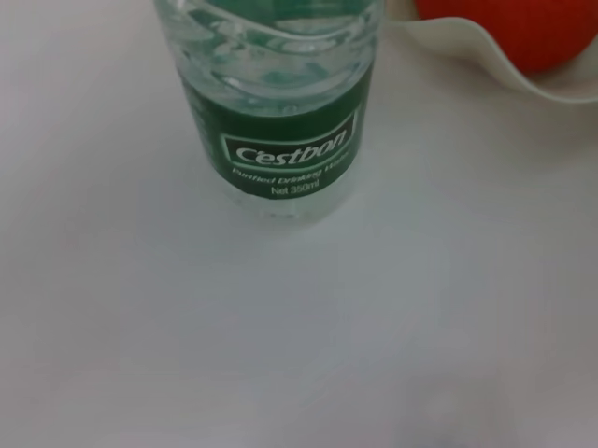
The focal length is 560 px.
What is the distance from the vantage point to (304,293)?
213 millimetres

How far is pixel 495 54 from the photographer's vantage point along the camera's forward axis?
190 mm

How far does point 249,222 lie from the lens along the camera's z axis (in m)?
0.224

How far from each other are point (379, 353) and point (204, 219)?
8.5 centimetres

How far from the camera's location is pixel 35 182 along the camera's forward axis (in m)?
0.231

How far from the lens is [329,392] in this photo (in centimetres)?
19.9

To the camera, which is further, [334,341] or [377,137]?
[377,137]

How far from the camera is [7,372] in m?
0.202

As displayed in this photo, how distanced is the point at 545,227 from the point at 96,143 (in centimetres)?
18.5

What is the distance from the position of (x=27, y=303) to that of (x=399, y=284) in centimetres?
13.9

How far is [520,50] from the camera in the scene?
0.712 ft

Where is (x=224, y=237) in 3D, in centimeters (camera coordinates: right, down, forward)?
(-3.2, 0.5, 22.1)

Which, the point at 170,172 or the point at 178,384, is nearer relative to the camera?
the point at 178,384

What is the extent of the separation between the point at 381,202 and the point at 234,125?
0.290 feet

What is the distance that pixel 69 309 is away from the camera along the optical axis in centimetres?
21.1

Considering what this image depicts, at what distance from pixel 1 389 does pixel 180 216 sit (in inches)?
3.44

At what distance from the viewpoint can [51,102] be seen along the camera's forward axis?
9.71 inches

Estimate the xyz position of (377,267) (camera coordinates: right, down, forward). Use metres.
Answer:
(0.028, 0.016, 0.216)

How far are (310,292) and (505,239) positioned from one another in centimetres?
7.9

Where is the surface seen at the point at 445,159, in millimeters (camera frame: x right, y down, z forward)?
(58, -27, 234)
